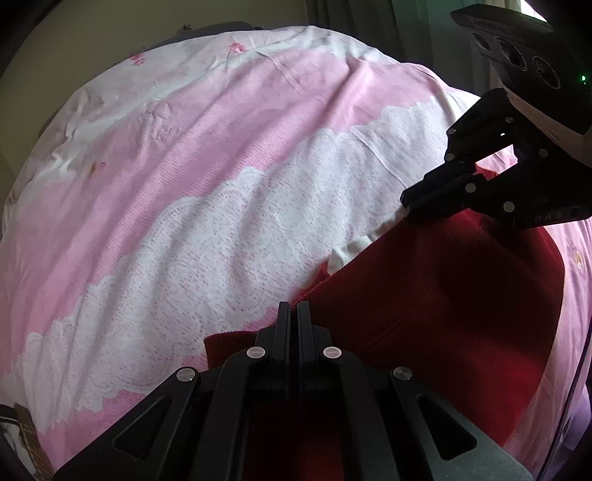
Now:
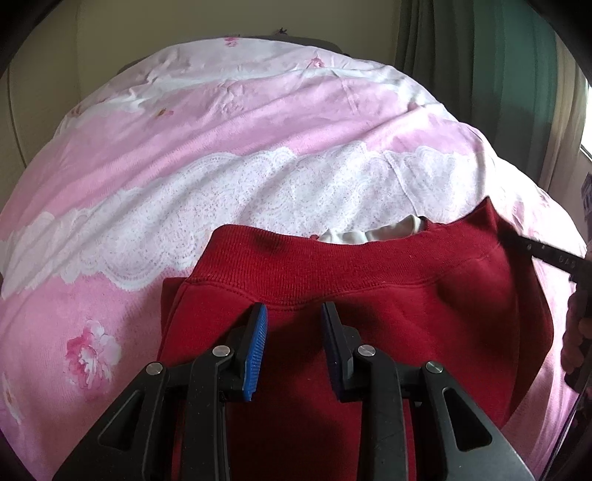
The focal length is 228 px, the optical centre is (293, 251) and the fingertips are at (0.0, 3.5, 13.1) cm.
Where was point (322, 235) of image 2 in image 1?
[328, 257]
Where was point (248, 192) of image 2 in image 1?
[229, 238]
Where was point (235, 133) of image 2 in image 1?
[181, 165]
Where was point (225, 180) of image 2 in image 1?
[198, 238]
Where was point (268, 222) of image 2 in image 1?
[266, 266]
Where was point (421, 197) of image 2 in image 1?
[406, 169]
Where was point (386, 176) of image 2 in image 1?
[364, 158]
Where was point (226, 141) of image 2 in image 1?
[176, 180]
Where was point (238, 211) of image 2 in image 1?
[228, 265]
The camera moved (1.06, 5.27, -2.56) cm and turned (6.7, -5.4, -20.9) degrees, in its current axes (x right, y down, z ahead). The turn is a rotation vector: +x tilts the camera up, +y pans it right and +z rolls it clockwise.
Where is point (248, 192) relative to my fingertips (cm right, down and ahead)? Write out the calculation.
Match in image 1: (229, 238)
Lens distortion: small
Without the rotation = (229, 238) rotated by (-6.7, 5.4, 20.9) degrees = (255, 247)
Parallax in y = 247 - 192 = 55 px
Pixels from centre = 247 - 251 = -4 px
Depth = (focal length × move down - pixels from centre × move ahead) / parallax = (228 × 5.27 - (-4) × (-2.56)) / 55 = (1201.56 - 10.24) / 55 = 1191.32 / 55 = 21.7 cm
Right of the camera ≈ -4.3 cm
Down from the camera ≈ -5.8 cm
From the fingertips = (right, down, depth) - fingertips = (-4.3, -5.8, 21.7) - (0.0, 3.5, 13.1) = (-4.3, -9.3, 8.6) cm
Between the fingers? no
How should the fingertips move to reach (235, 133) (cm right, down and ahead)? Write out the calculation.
Match in image 1: (181, 165)
Lens distortion: noticeable, but triangulation still works here
Without the rotation = (181, 165) rotated by (-6.7, 5.4, 20.9) degrees = (240, 169)
Parallax in y = 169 - 133 = 36 px
Pixels from centre = 169 - 251 = -82 px
Depth = (focal length × move down - pixels from centre × move ahead) / parallax = (228 × 5.27 - (-82) × (-2.56)) / 36 = (1201.56 - 209.92) / 36 = 991.64 / 36 = 27.5 cm
Right of the camera ≈ -7.9 cm
Down from the camera ≈ -16.1 cm
From the fingertips = (right, down, depth) - fingertips = (-7.9, -16.1, 27.5) - (0.0, 3.5, 13.1) = (-7.9, -19.6, 14.4) cm
Between the fingers? no
